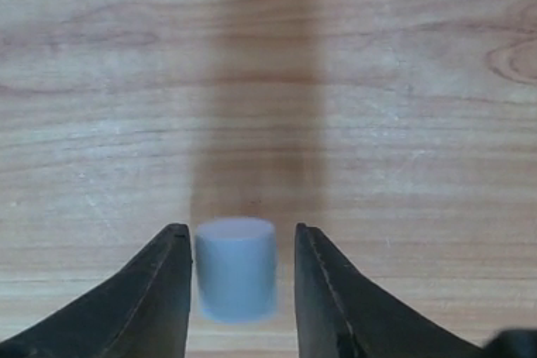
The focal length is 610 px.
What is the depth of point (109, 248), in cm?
16.7
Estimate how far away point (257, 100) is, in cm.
15.1
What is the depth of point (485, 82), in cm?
14.7
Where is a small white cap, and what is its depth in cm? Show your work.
Location: (233, 240)
Edge pixels: (236, 217), (236, 322)
Apparent span = 322 - 217 = 105 px
Actual span ≈ 2.5 cm
Depth = focal length * actual span / apparent span = 610 * 2.5 / 105 = 14.5 cm
